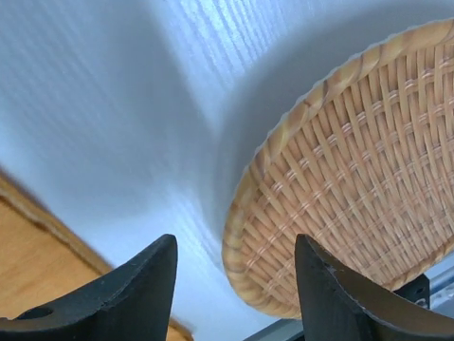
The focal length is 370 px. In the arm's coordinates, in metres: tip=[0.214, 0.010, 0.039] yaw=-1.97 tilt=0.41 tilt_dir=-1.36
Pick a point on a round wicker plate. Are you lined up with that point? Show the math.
Round wicker plate: pixel (396, 160)
Where the gripper would land: (230, 231)
Offset right in the picture ≈ 0.095 m
Offset up in the picture ≈ 0.006 m
Picture right, in the arm's axes = (cos(yaw), sin(yaw)) = (cos(-1.97), sin(-1.97)) = (-0.389, -0.921)
Picture up, in the arm's axes = (-sin(yaw), cos(yaw)) = (0.921, -0.389)
Move = offset right * picture right + offset up * picture up = 0.095 * (-0.389, -0.921) + 0.006 * (0.921, -0.389) = (-0.031, -0.090) m
Goal = tip + move = (0.214, 0.010) + (-0.031, -0.090) = (0.183, -0.080) m
Length of the move = sqrt((-0.031)^2 + (-0.090)^2) = 0.095 m
Lined up (within 0.02 m)? 0.095 >= 0.02, so no
